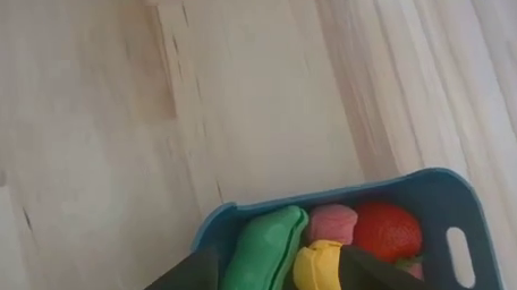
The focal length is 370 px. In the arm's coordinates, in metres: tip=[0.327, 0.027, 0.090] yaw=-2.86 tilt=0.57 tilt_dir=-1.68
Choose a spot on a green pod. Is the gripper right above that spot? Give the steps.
Green pod: pixel (268, 242)
Going straight down, the gripper lands at: (233, 255)
Gap right in the picture ~ 0.015 m
Gap up in the picture ~ 0.006 m
Picture right, in the arm's axes = (cos(yaw), sin(yaw)) = (cos(-2.86), sin(-2.86)) = (-0.961, -0.278)
Picture up, in the arm's axes = (-sin(yaw), cos(yaw)) = (0.278, -0.961)
Move = gap right * picture right + gap up * picture up = 0.015 * (-0.961, -0.278) + 0.006 * (0.278, -0.961) = (-0.013, -0.010) m
Goal = tip + move = (0.327, 0.027) + (-0.013, -0.010) = (0.314, 0.017) m
Length of the move = sqrt((-0.013)**2 + (-0.010)**2) = 0.016 m
Lined up (within 0.02 m)? 0.016 < 0.02, so yes
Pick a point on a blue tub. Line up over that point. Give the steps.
Blue tub: pixel (431, 192)
Going straight down, the gripper lands at: (233, 255)
Gap right in the picture ~ 0.106 m
Gap up in the picture ~ 0.035 m
Picture right, in the arm's axes = (cos(yaw), sin(yaw)) = (cos(-2.86), sin(-2.86)) = (-0.961, -0.278)
Picture up, in the arm's axes = (-sin(yaw), cos(yaw)) = (0.278, -0.961)
Move = gap right * picture right + gap up * picture up = 0.106 * (-0.961, -0.278) + 0.035 * (0.278, -0.961) = (-0.092, -0.063) m
Goal = tip + move = (0.327, 0.027) + (-0.092, -0.063) = (0.235, -0.036) m
Length of the move = sqrt((-0.092)**2 + (-0.063)**2) = 0.112 m
Lined up to begin with (within 0.02 m)? 0.112 >= 0.02, so no
